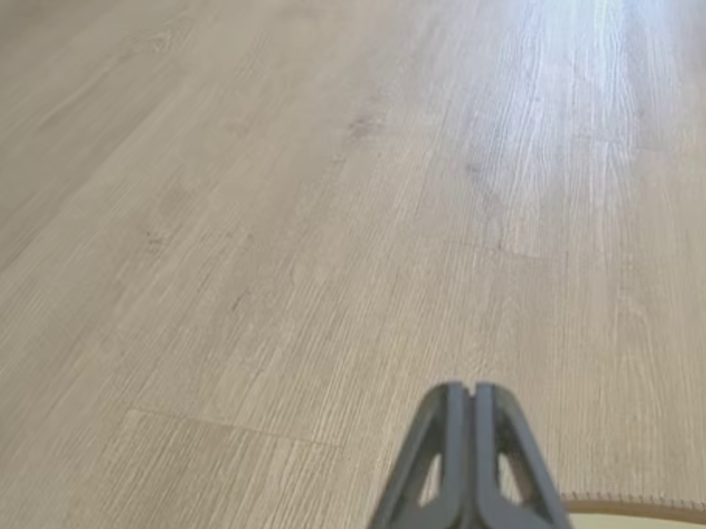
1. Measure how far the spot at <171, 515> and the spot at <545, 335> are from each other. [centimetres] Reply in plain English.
Measured point to point, the spot at <171, 515> and the spot at <545, 335> are 38.8cm apart.
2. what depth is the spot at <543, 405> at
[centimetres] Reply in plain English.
Seen from the camera, the spot at <543, 405> lies at a depth of 68.4cm.
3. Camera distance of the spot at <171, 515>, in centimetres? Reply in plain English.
Seen from the camera, the spot at <171, 515> lies at a depth of 60.0cm.
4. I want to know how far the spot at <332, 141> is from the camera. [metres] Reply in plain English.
The camera sees the spot at <332, 141> at a depth of 1.030m.
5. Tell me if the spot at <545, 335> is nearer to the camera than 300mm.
no
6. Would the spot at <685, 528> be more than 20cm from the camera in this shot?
yes
